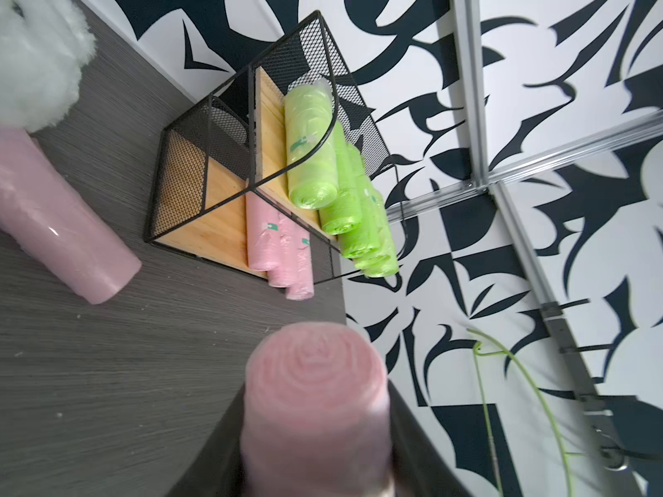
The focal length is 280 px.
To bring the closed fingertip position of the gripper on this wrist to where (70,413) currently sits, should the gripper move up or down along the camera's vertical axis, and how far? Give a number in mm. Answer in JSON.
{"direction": "down", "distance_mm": 77}

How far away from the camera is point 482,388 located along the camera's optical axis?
64.8 cm

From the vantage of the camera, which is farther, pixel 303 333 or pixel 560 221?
pixel 560 221

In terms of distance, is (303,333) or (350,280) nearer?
(303,333)

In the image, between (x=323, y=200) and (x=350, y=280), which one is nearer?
(x=323, y=200)

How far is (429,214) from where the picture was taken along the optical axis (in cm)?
83.3

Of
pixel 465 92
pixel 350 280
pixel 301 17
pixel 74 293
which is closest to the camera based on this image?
pixel 74 293

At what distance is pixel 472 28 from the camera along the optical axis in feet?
1.343

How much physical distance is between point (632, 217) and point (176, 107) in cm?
91.3

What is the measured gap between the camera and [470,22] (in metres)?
0.406

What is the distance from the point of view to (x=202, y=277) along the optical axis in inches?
14.30

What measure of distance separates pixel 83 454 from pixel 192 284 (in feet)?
0.573

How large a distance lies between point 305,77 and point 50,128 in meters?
0.355

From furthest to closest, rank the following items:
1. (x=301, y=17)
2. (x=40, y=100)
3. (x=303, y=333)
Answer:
(x=301, y=17) → (x=40, y=100) → (x=303, y=333)

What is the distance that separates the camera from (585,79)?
0.549 m

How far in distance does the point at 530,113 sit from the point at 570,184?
0.717 ft

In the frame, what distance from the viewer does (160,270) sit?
311mm

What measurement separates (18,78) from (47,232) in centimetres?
9.9

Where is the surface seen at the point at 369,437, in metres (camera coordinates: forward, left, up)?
(0.069, -0.009, -0.043)

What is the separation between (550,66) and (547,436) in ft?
2.140

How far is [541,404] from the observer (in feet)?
1.969

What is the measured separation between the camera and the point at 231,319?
1.295 feet

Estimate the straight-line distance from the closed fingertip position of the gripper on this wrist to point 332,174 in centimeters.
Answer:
21.7

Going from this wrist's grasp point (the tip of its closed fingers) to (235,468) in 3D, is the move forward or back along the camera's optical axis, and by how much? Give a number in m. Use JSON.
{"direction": "back", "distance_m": 0.029}

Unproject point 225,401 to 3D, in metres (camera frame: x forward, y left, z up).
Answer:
(0.352, 0.136, -0.183)

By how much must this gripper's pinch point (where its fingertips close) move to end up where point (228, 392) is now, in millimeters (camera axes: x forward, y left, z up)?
(264, 129, -129)

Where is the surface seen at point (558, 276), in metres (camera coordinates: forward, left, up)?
(0.654, -0.500, -0.058)
